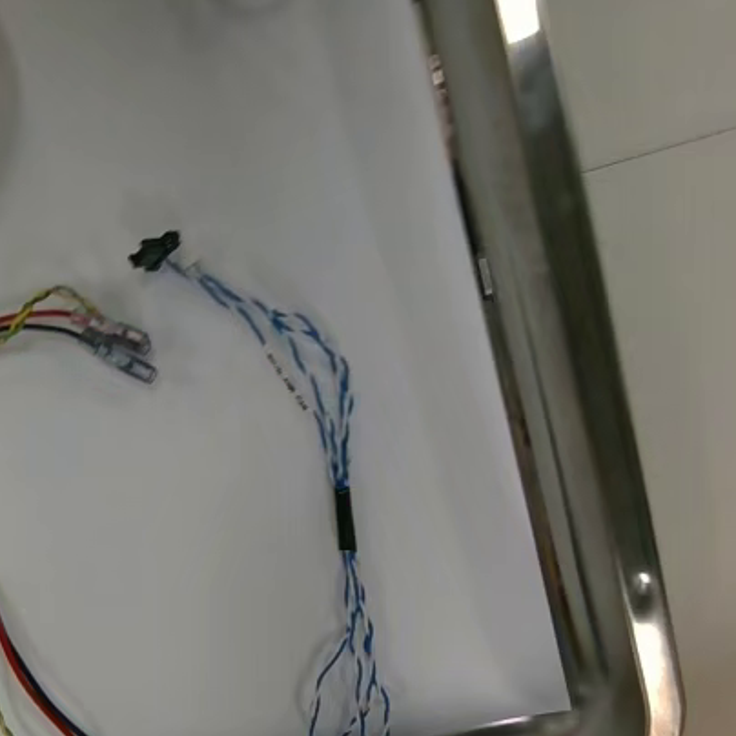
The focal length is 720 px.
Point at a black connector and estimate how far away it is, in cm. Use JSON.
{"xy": [150, 252], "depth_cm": 19.6}
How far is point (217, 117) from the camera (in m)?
0.189
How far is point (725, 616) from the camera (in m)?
0.228
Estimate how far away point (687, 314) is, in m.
0.203
